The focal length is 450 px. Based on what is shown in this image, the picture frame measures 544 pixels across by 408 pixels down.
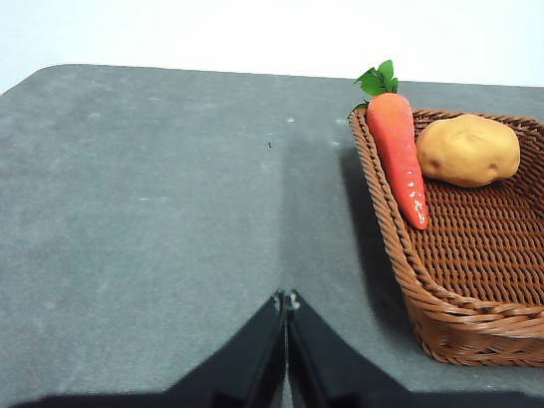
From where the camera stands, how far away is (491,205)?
391 mm

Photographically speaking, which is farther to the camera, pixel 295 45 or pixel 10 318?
pixel 295 45

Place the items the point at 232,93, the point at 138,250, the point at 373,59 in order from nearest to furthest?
the point at 138,250 < the point at 232,93 < the point at 373,59

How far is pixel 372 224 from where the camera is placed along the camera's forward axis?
1.230ft

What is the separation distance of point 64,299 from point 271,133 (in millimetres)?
310

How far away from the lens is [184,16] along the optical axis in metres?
0.696

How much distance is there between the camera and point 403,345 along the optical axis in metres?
0.266

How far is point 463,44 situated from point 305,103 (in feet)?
1.007

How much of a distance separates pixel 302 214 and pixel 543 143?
23.7cm

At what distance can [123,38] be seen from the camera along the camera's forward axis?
27.86 inches

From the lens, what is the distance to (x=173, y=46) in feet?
2.350

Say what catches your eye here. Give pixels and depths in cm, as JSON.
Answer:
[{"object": "basket", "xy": [477, 264], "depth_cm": 32.1}]

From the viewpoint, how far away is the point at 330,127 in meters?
0.558

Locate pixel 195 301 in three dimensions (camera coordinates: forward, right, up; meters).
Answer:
(0.289, -0.048, -0.062)

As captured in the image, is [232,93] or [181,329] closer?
[181,329]

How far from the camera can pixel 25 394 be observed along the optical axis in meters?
0.229

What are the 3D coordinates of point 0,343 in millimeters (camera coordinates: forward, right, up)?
(254, -150, -77)

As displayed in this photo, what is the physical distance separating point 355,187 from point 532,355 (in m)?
0.227
